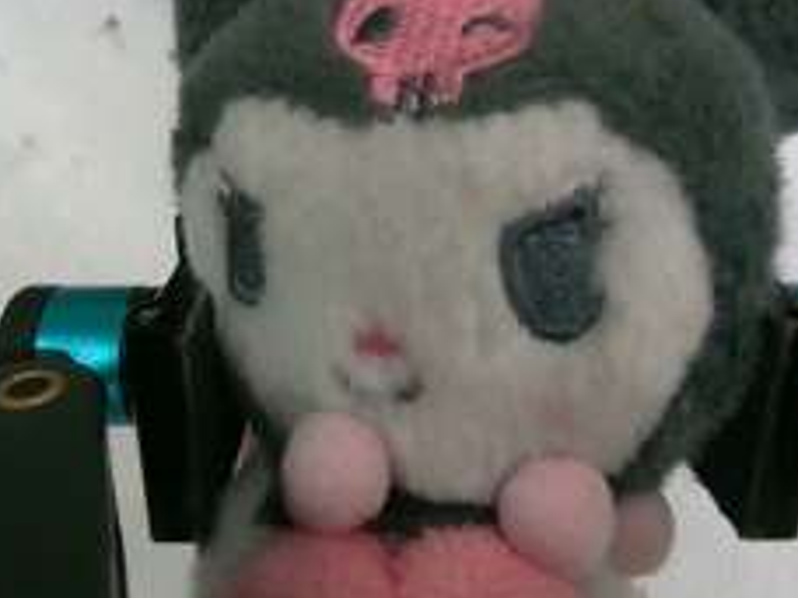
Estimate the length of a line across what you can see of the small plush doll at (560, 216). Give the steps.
Physical size ≈ 4.5 cm
Endpoints: (183, 216), (778, 216)
Size in the image = 778 − 183 = 595 px
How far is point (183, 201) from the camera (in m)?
0.062
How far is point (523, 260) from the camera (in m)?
0.049
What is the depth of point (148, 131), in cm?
25.0
